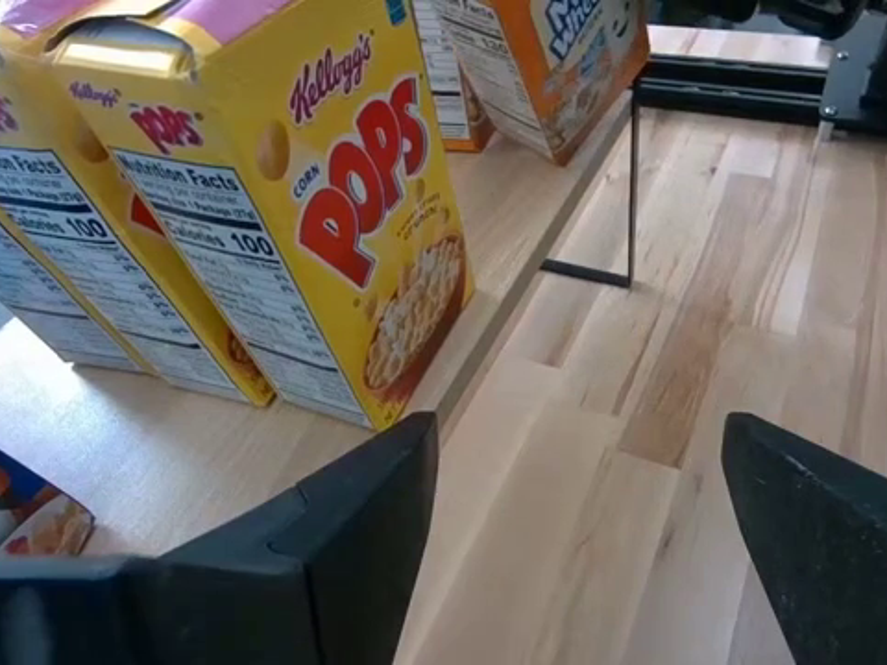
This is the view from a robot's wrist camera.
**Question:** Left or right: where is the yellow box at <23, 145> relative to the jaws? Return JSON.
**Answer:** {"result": "left"}

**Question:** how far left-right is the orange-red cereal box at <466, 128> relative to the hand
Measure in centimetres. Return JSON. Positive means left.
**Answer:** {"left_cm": 4.3}

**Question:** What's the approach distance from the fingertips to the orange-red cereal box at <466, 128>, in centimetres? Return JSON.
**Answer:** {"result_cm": 20.7}

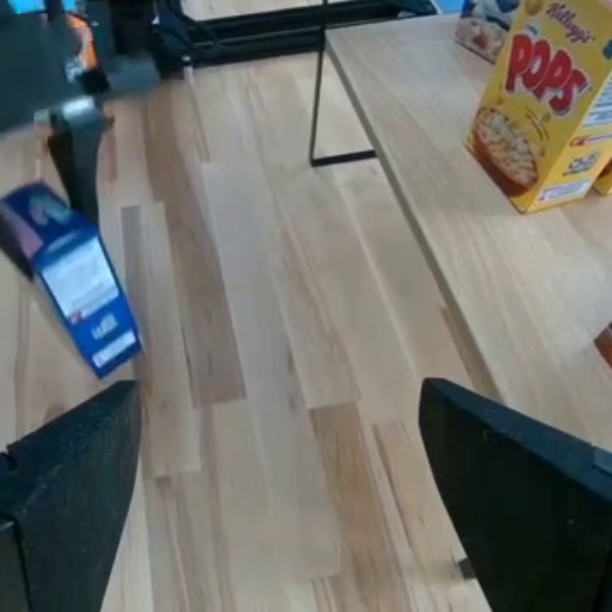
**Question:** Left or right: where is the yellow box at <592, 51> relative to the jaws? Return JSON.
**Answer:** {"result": "right"}

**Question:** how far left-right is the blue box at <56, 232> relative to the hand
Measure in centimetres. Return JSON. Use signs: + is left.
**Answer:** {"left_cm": 11.1}

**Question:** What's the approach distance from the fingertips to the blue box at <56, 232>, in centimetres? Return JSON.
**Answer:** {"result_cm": 21.0}

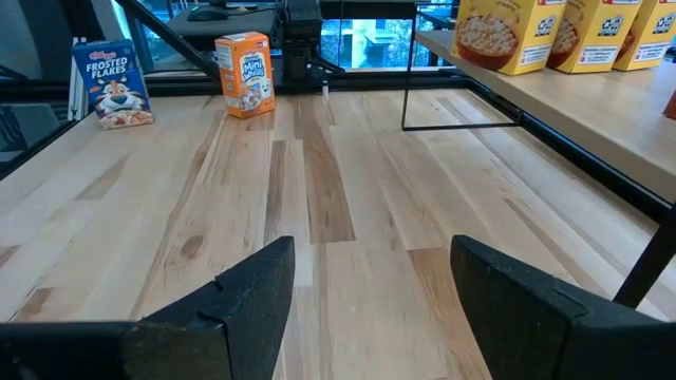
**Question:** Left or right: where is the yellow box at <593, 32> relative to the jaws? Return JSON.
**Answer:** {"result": "right"}

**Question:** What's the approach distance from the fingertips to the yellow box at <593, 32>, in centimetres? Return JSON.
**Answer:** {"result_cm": 19.9}

